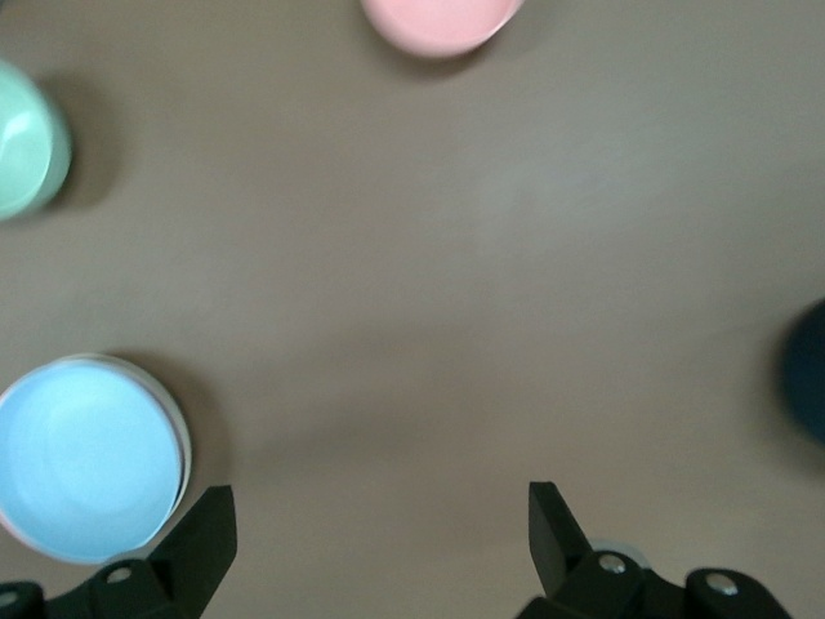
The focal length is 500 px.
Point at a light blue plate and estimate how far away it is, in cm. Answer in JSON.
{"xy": [93, 467], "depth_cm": 50.2}
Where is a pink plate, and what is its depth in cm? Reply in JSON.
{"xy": [433, 29], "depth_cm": 45.3}
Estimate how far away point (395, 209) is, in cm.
48.5
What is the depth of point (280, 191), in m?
0.492
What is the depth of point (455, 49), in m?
0.432
